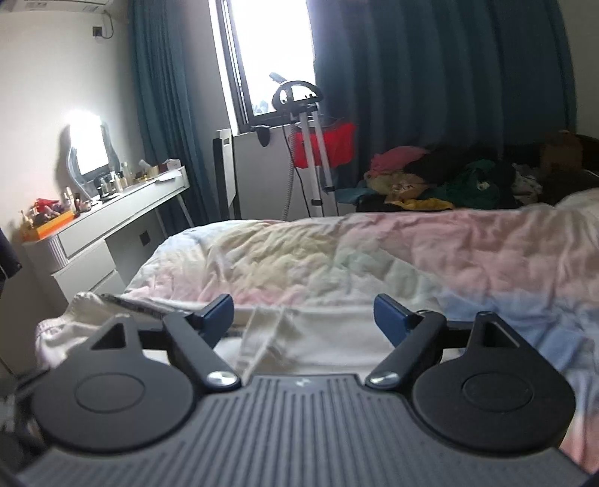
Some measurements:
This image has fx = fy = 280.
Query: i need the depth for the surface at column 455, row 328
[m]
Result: 0.081 m from the camera.
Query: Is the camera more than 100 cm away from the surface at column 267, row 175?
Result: yes
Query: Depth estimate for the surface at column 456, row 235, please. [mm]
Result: Its depth is about 495 mm.
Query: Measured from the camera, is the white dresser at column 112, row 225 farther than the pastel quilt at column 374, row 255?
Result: yes
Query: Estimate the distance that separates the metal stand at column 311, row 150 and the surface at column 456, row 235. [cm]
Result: Estimated: 82.9 cm.
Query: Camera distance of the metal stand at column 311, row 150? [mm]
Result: 1182 mm or so.
